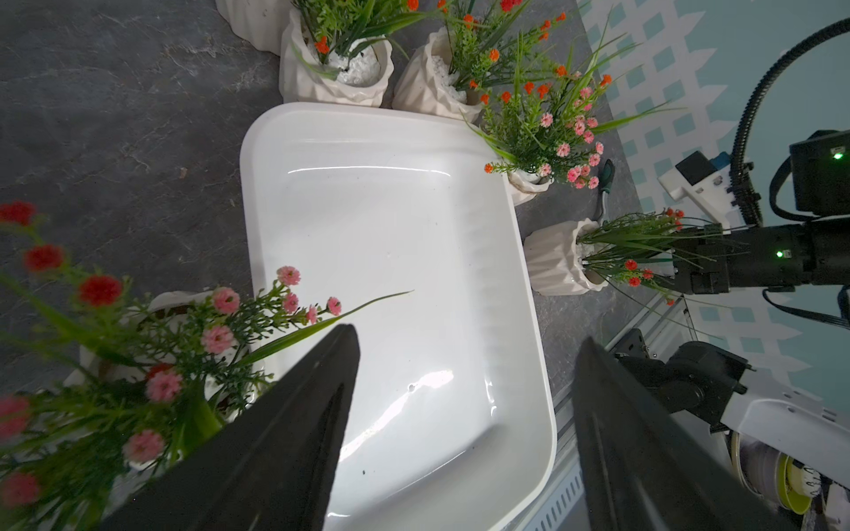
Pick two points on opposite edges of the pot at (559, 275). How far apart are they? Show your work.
Physical span ≈ 8.7 cm
Opposite edges: (559, 224), (570, 294)
Apparent span = sqrt((570 - 559)^2 + (294 - 224)^2) = 71 px
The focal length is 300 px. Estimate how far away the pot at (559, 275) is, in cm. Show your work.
Depth = focal length * physical span / apparent span = 300 * 8.7 / 71 = 36.8 cm
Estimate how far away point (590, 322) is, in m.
0.49
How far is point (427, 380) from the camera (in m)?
0.31
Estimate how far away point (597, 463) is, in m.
0.08
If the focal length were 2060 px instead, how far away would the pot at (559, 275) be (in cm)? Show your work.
Depth = focal length * physical span / apparent span = 2060 * 8.7 / 71 = 252.4 cm
